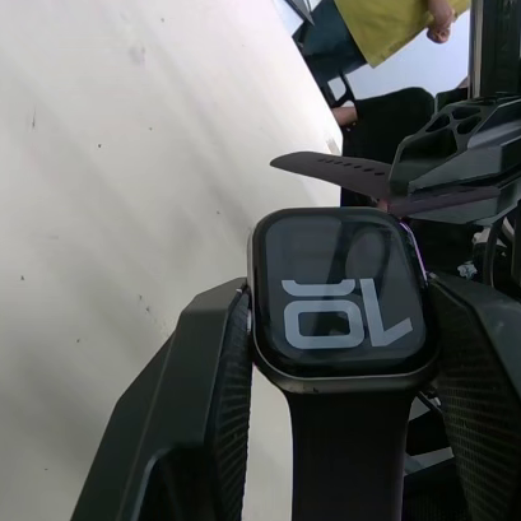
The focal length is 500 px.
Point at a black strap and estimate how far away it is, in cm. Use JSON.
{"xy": [347, 436], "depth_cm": 8.9}
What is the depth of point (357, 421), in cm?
8.9
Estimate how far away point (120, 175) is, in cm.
19.7
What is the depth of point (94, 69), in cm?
21.0
